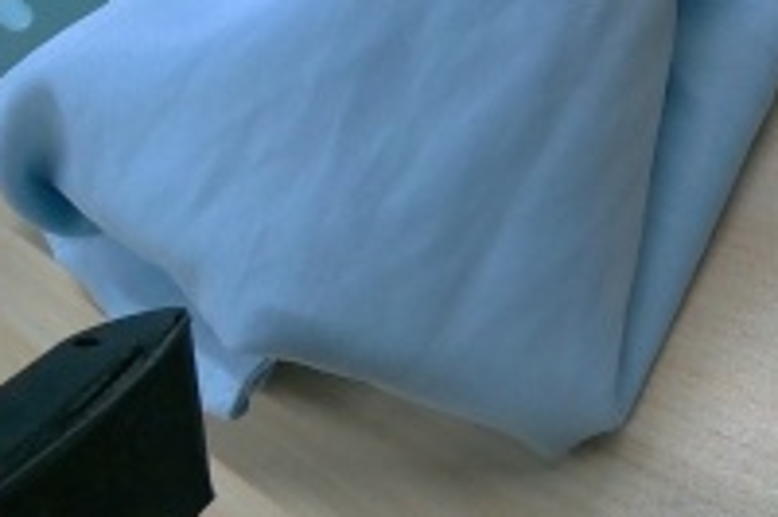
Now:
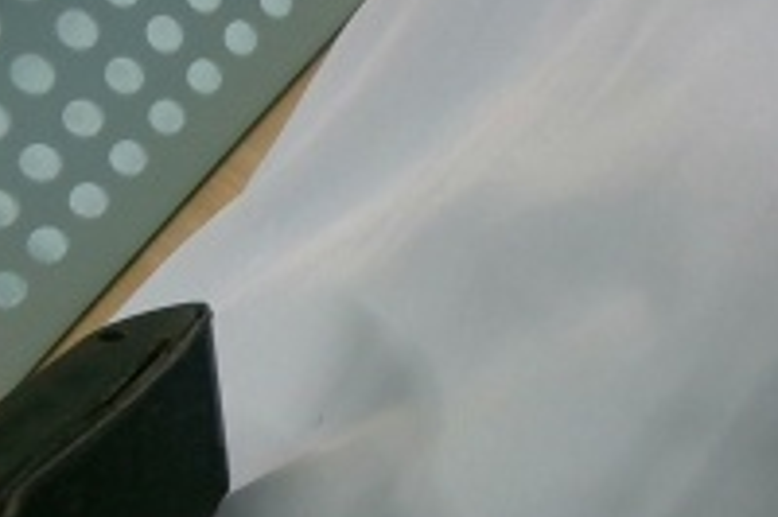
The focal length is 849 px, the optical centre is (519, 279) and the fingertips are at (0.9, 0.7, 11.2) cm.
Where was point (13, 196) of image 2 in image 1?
out of view
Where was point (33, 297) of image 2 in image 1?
[1, 61]
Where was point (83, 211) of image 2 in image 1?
out of view
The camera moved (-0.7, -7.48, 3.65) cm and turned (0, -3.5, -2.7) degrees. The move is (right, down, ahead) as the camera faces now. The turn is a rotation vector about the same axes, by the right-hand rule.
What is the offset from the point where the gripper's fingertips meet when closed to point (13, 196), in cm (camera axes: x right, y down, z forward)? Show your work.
In image 1: out of view, so can't triangulate
Estimated depth ≈ 20.6 cm
Right of the camera = (x - centre x) · depth / focal length = (13 - 519) · 20.6 / 849 = -12.3 cm
Down from the camera = (y - centre y) · depth / focal length = (196 - 279) · 20.6 / 849 = -2.0 cm
Offset = (right, down, depth) - fingertips = (-12.3, -2.0, 20.6) - (0.9, 0.7, 11.2) = (-13.2, -2.7, 9.4) cm
Between the fingers? no
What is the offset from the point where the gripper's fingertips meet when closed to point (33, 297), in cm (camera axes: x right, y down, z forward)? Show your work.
In image 1: (1, 61)
Lens distortion: small
With the camera's turn undone = (1, 61) rotated by (0, 3.5, 2.7) degrees = (80, 46)
Disparity in y = 46 - 297 = -251 px
Pixels from centre = 46 - 279 = -233 px
Depth = (focal length · move down - pixels from centre · move ahead) / disparity = (849 · (-7.48) - (-233) · 3.65) / (-251) = (-6350.52 - (-850.45)) / (-251) = -5500.07 / (-251) = 21.9 cm
Right of the camera ≈ -12.7 cm
Down from the camera ≈ 0.5 cm
Offset = (right, down, depth) - fingertips = (-12.7, 0.5, 21.9) - (0.9, 0.7, 11.2) = (-13.6, -0.2, 10.7) cm
Between the fingers? no
